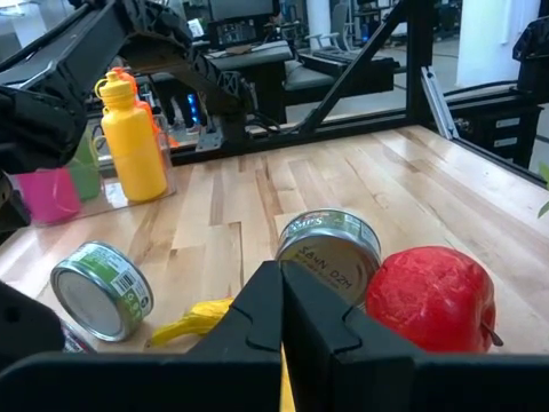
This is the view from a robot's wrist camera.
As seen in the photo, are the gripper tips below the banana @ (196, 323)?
no
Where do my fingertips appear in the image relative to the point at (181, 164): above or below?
below
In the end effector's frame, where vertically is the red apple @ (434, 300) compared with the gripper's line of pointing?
down: 0.068 m
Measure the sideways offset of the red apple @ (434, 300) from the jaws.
right: 0.099 m
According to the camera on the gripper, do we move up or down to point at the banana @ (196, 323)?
down
